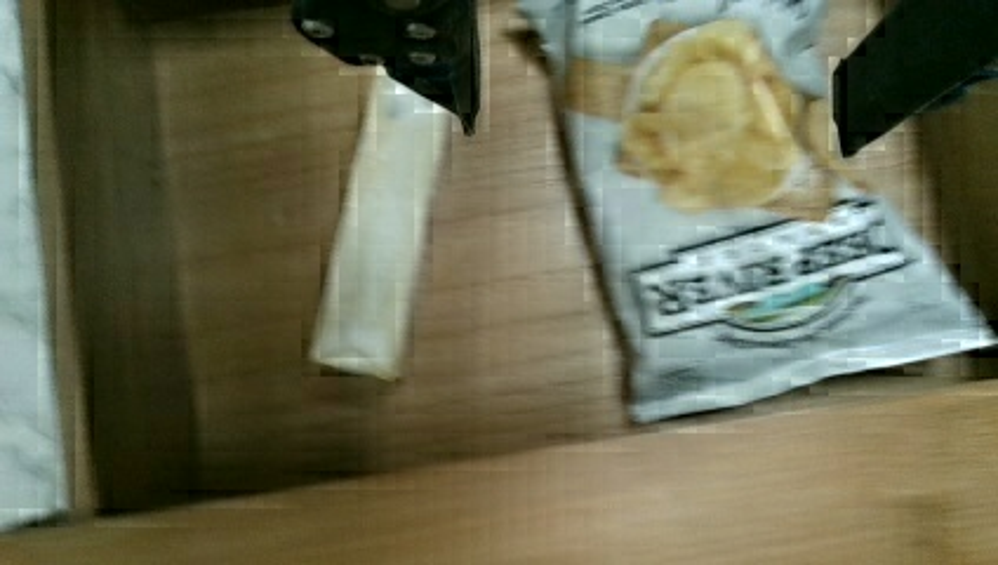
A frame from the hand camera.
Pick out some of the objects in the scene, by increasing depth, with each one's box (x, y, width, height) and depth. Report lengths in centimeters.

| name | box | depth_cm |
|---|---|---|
| white wrapped stick | [311, 73, 139, 306] | 26.9 |
| silver chip bag | [520, 0, 473, 421] | 27.0 |
| wooden drawer | [33, 0, 965, 513] | 31.0 |

